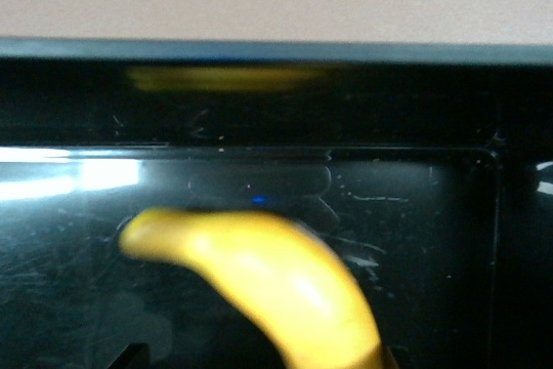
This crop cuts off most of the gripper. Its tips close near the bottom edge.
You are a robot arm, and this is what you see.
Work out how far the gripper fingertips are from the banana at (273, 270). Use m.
0.05 m

